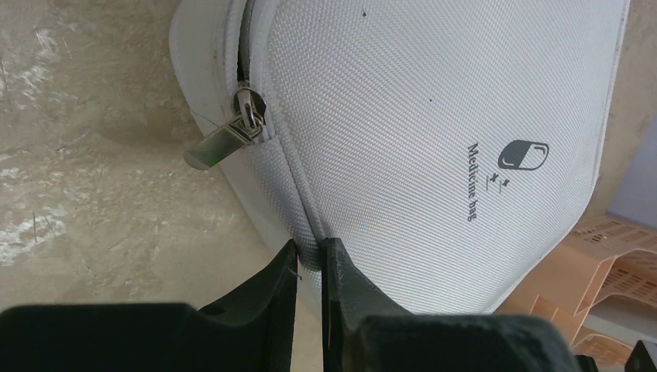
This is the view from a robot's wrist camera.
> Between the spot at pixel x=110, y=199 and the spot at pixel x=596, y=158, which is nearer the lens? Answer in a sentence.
The spot at pixel x=110, y=199 is in front.
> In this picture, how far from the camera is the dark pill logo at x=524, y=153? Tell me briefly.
Looks like 18.4 cm.
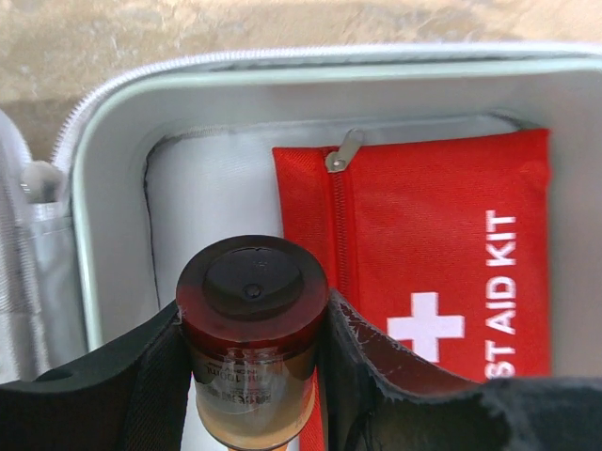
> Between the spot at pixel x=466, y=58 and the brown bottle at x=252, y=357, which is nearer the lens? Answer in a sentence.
The brown bottle at x=252, y=357 is in front.
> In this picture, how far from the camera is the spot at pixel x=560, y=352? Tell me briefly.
Looks like 21.1 cm.
